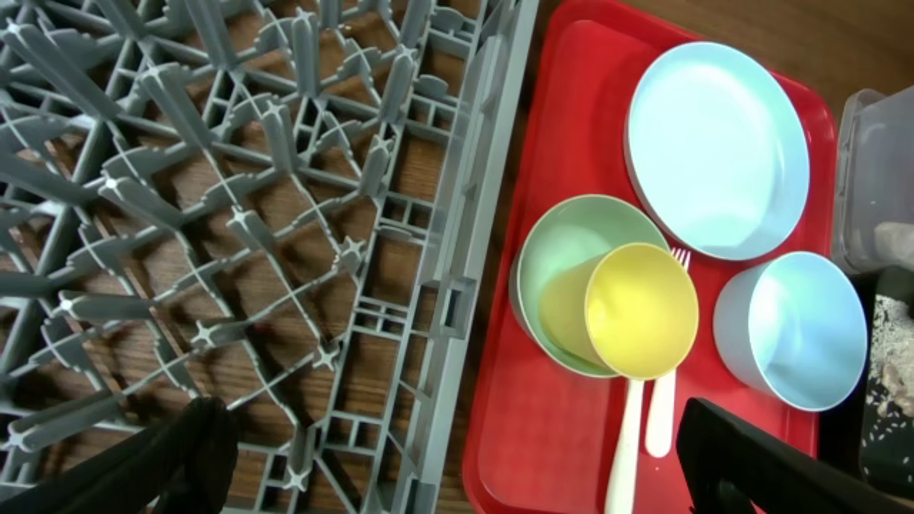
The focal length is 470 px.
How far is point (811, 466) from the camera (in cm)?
6.5
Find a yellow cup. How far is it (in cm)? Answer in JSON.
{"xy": [620, 301], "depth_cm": 31.7}
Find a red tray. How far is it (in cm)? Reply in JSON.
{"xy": [547, 411], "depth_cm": 33.2}
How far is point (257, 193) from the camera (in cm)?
29.4
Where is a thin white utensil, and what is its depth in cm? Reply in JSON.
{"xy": [659, 433], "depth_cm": 34.6}
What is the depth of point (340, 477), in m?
0.279
